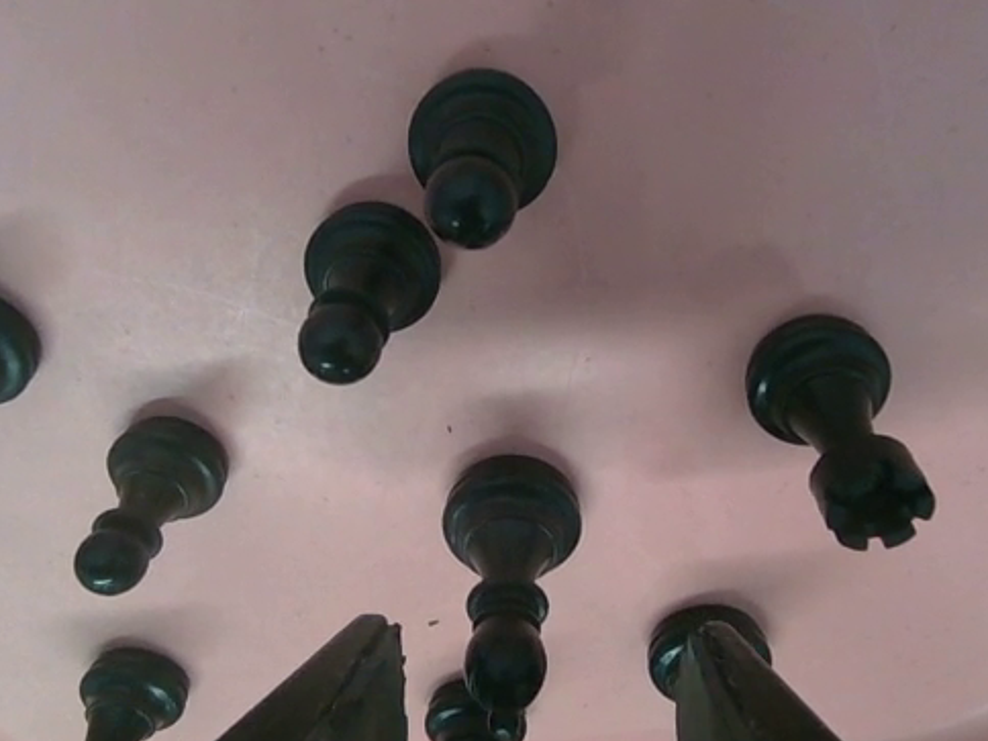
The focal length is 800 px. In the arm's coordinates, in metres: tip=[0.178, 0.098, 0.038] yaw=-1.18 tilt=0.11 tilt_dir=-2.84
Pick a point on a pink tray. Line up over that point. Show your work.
Pink tray: at (895, 113)
Where the gripper would land: (548, 665)
Error right in the image ≈ 0.037 m
Error up in the image ≈ 0.058 m
Image right, in the arm's axes = (cos(yaw), sin(yaw)) = (cos(-1.18), sin(-1.18)) = (0.381, -0.925)
Image up, in the arm's axes = (-sin(yaw), cos(yaw)) = (0.925, 0.381)
Move = error right × image right + error up × image up = 0.037 × (0.381, -0.925) + 0.058 × (0.925, 0.381) = (0.068, -0.012) m
New position = tip + move = (0.178, 0.098) + (0.068, -0.012) = (0.246, 0.086) m
Distance to move = √(0.068² + (-0.012)²) = 0.069 m
Already lined up (within 0.02 m)? 0.069 ≥ 0.02, so no
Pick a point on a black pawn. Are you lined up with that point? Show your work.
Black pawn: at (168, 466)
Where the gripper would land: (548, 665)
Error right in the image ≈ -0.051 m
Error up in the image ≈ 0.013 m
Image right, in the arm's axes = (cos(yaw), sin(yaw)) = (cos(-1.18), sin(-1.18)) = (0.381, -0.925)
Image up, in the arm's axes = (-sin(yaw), cos(yaw)) = (0.925, 0.381)
Move = error right × image right + error up × image up = -0.051 × (0.381, -0.925) + 0.013 × (0.925, 0.381) = (-0.007, 0.052) m
New position = tip + move = (0.178, 0.098) + (-0.007, 0.052) = (0.171, 0.150) m
Distance to move = √((-0.007)² + 0.052²) = 0.052 m
Lined up (within 0.02 m)? 0.052 ≥ 0.02, so no
